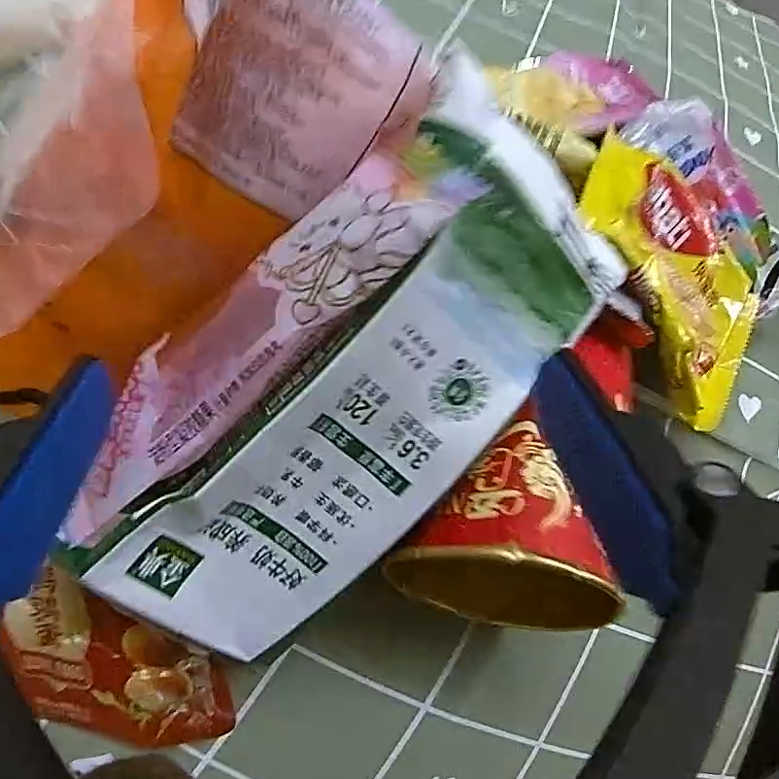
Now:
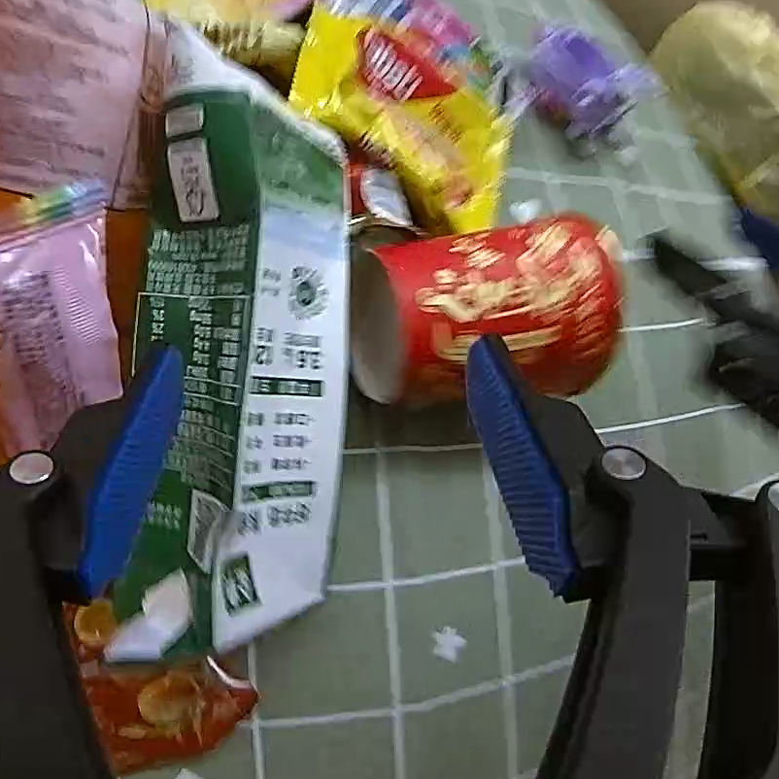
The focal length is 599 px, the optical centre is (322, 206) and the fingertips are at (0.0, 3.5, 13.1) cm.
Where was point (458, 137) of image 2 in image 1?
[713, 302]
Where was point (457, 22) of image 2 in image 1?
[746, 190]
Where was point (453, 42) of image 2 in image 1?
[739, 208]
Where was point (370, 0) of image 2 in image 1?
[671, 140]
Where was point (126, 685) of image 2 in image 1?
[129, 656]
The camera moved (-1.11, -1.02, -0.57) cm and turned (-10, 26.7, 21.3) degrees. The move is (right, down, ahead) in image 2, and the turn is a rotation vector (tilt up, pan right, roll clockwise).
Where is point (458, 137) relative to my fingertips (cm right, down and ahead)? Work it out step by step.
In image 1: (713, 302)
Lens distortion: too large to triangulate
Depth ≈ 24.4 cm
Right of the camera ≈ 5.7 cm
Down from the camera ≈ -2.9 cm
Offset = (right, down, depth) − fingertips = (5.7, -2.9, 24.4) − (0.0, 3.5, 13.1) = (5.7, -6.4, 11.3) cm
Between the fingers? no
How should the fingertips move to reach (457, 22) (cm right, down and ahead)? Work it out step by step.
In image 1: (746, 190)
Lens distortion: too large to triangulate
Depth ≈ 28.4 cm
Right of the camera ≈ 6.7 cm
Down from the camera ≈ -9.2 cm
Offset = (right, down, depth) − fingertips = (6.7, -9.2, 28.4) − (0.0, 3.5, 13.1) = (6.7, -12.7, 15.3) cm
Between the fingers? no
